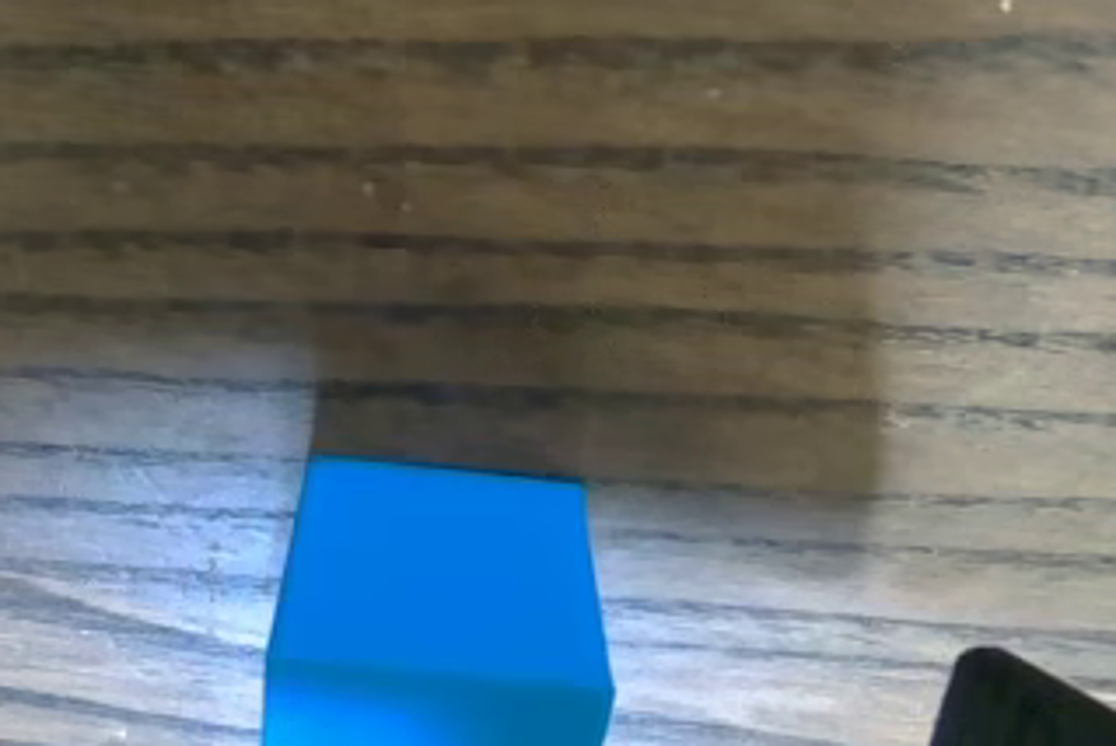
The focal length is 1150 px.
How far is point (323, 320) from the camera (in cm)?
10.0
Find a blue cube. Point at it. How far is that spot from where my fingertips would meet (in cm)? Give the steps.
Where the fingertips would meet: pixel (404, 700), depth ~ 9.9 cm
Blue cube: pixel (435, 681), depth ~ 8.5 cm
Forward = object depth - fingertip depth = 8.5 - 9.9 = -1.4 cm
Right of the fingertips ~ 0.2 cm
Down from the fingertips ~ -0.6 cm
Distance = sqrt(forward**2 + right**2 + down**2) = sqrt((-1.4)**2 + 0.2**2 + (-0.6)**2) = 1.5 cm
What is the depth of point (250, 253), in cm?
9.8
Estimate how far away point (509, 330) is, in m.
0.100
